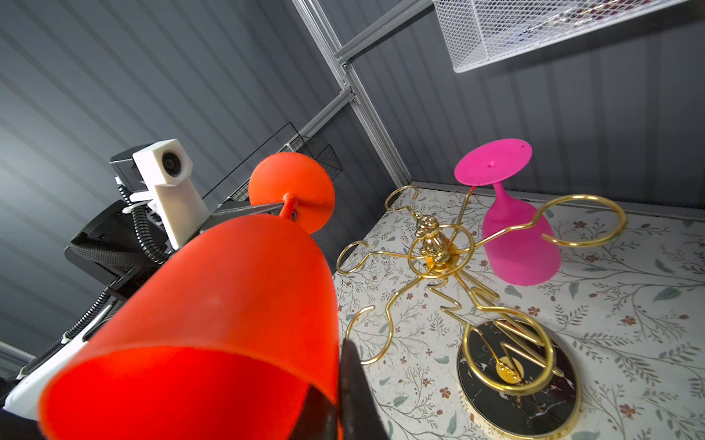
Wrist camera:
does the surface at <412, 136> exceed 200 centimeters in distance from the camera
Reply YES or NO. NO
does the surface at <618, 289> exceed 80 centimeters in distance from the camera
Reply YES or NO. NO
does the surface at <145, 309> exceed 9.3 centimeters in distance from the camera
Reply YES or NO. NO
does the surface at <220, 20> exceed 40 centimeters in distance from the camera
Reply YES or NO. YES
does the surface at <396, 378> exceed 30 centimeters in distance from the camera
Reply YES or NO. YES
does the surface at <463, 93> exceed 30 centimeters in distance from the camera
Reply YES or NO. YES
